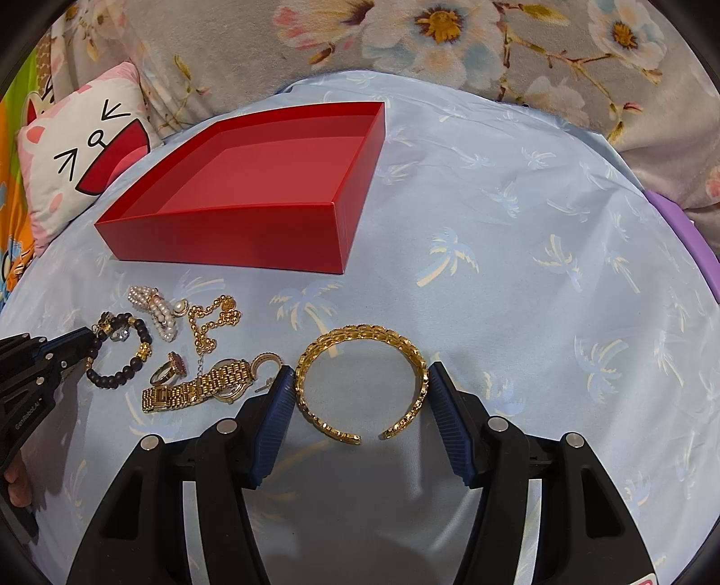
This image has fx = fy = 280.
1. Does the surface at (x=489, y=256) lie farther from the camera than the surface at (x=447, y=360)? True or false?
true
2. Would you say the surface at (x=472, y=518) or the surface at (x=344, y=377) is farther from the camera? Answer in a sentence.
Of the surface at (x=472, y=518) and the surface at (x=344, y=377), the one sitting further away is the surface at (x=344, y=377).
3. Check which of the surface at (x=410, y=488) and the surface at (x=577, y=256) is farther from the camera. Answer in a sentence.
Of the two, the surface at (x=410, y=488) and the surface at (x=577, y=256), the farther is the surface at (x=577, y=256).
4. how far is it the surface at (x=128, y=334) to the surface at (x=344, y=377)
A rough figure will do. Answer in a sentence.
A straight line from the surface at (x=128, y=334) to the surface at (x=344, y=377) would be 15 cm long.
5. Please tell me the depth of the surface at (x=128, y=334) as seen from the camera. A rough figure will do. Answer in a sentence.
The distance from the camera to the surface at (x=128, y=334) is 14 cm.
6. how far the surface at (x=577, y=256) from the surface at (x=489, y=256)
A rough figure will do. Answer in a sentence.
Between the surface at (x=577, y=256) and the surface at (x=489, y=256), the distance is 8 cm.
